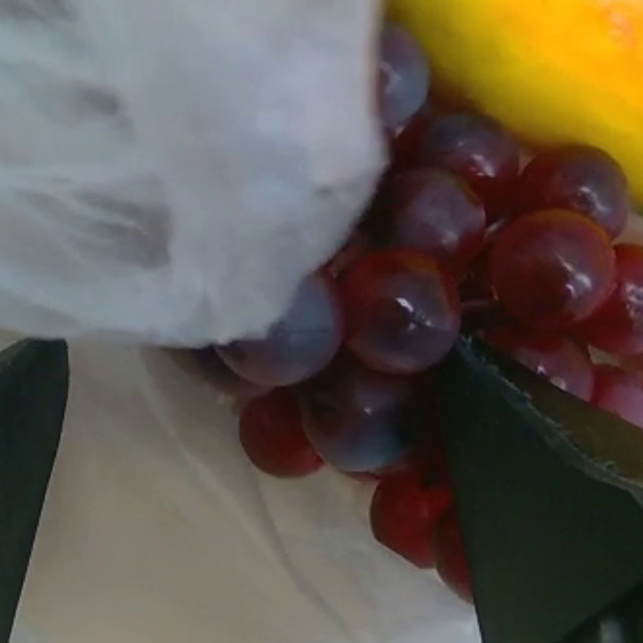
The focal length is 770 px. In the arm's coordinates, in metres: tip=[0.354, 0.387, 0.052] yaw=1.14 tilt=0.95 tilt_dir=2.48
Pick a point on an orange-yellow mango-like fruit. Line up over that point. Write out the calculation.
Orange-yellow mango-like fruit: at (622, 6)
Going straight down, the gripper lands at: (247, 344)
Gap right in the picture ≈ 0.063 m
Gap up in the picture ≈ 0.062 m
Picture right, in the arm's axes = (cos(yaw), sin(yaw)) = (cos(1.14), sin(1.14)) = (0.418, 0.909)
Picture up, in the arm's axes = (-sin(yaw), cos(yaw)) = (-0.909, 0.418)
Move = gap right × picture right + gap up × picture up = 0.063 × (0.418, 0.909) + 0.062 × (-0.909, 0.418) = (-0.030, 0.083) m
Goal = tip + move = (0.354, 0.387) + (-0.030, 0.083) = (0.324, 0.470) m
Distance to move = √((-0.030)² + 0.083²) = 0.088 m
Lined up already (within 0.02 m)? 0.088 ≥ 0.02, so no
